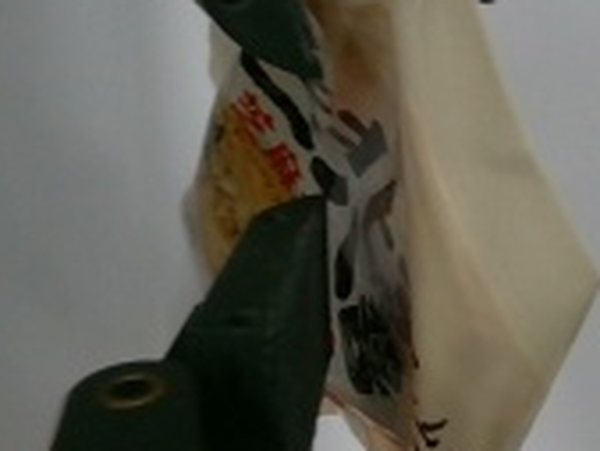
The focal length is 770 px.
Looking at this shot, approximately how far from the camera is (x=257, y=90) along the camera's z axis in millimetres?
126

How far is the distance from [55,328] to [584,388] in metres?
0.168

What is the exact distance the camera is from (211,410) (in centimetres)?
7.3

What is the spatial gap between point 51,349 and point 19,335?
0.034ft

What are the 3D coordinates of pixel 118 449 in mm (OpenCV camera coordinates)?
(-14, 17, 63)

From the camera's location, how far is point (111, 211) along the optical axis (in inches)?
10.24

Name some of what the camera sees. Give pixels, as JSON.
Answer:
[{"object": "pouch", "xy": [449, 243]}]

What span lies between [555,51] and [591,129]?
35mm

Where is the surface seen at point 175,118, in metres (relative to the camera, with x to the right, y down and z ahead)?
(-0.041, -0.037, 0.272)

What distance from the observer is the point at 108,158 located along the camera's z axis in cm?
26.6

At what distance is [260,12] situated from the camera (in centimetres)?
7.4

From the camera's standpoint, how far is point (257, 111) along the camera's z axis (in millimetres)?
129

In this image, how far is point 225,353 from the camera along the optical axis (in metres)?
0.072

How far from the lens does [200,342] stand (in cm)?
7.2

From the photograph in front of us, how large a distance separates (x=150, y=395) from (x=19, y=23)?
243mm
